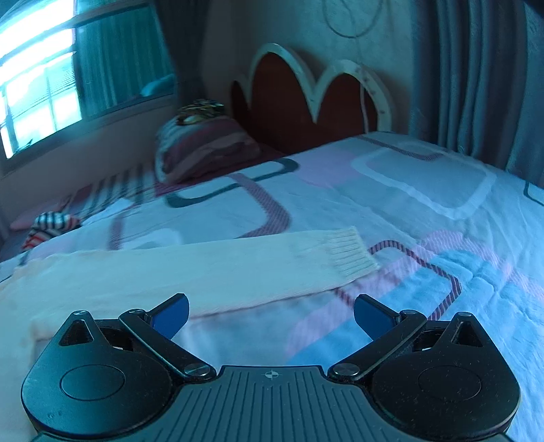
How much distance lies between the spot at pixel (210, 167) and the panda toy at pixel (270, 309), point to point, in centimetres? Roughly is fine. No panda toy in this image.
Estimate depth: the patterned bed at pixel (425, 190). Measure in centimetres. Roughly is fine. 35 centimeters.
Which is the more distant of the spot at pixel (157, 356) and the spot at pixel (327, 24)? The spot at pixel (327, 24).
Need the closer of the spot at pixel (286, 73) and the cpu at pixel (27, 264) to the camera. No cpu in view.
